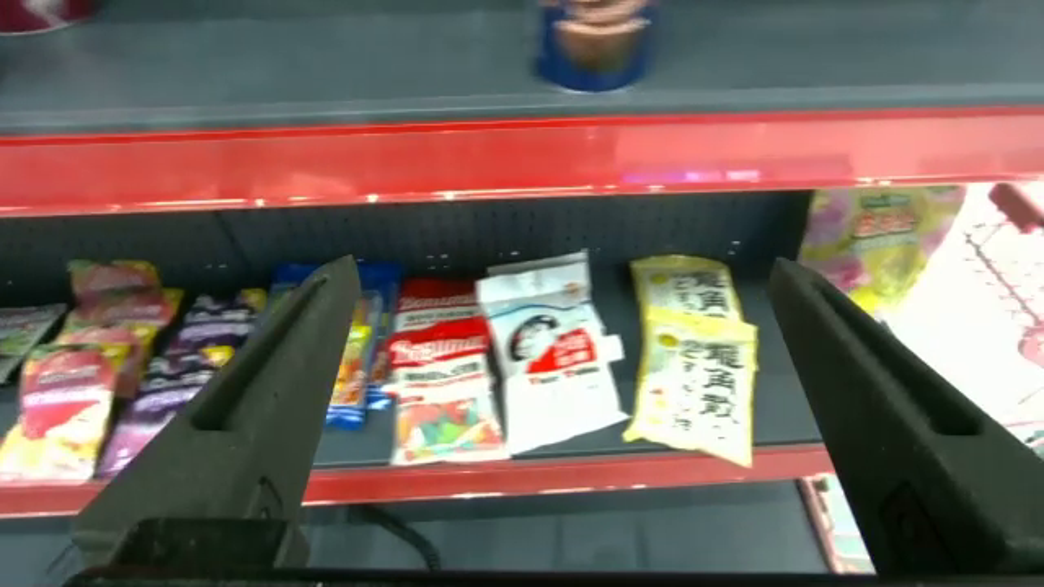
Prompt: The yellow packet at pixel (x=694, y=416) — how wide is it in reality? Use millimetres. Reply in plain English.
Response: Approximately 129 mm.

Prompt: If I'm looking through this camera, how far away is the yellow packet at pixel (x=694, y=416)? Use millimetres. Reply in plain English.
Response: Its depth is about 595 mm.

